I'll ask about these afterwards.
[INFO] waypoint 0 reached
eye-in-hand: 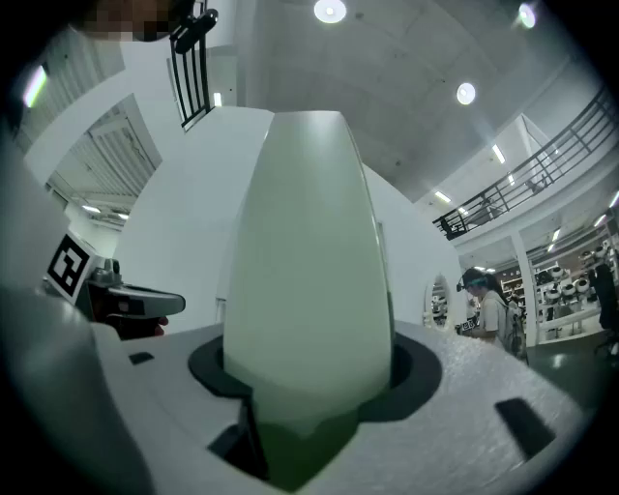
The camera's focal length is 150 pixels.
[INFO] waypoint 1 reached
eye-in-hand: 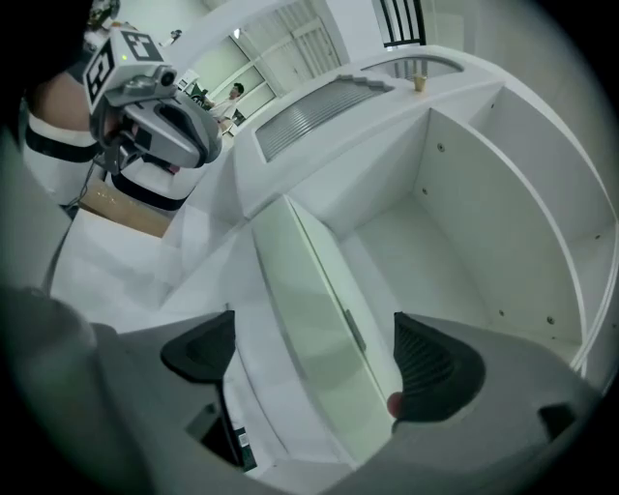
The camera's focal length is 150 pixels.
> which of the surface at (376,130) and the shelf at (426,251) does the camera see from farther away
Farther: the shelf at (426,251)
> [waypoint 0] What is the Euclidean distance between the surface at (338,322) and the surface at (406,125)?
Around 206.3 inches.
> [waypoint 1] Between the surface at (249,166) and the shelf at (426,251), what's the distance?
Approximately 16.1 inches.
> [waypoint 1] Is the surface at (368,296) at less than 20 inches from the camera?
Yes
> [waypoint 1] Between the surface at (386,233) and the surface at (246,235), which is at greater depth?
Looks like the surface at (386,233).
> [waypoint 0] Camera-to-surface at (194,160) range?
42.4 inches, roughly.
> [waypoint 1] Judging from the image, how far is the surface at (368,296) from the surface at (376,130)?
About 12.8 inches, straight-line.
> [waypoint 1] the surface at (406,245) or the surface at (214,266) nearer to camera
Going with the surface at (214,266).
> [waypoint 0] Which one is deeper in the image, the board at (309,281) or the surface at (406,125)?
Farther: the surface at (406,125)
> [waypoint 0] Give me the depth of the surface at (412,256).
Roughly 53.1 inches.
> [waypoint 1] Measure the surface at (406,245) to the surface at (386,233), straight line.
That's roughly 2.2 inches.
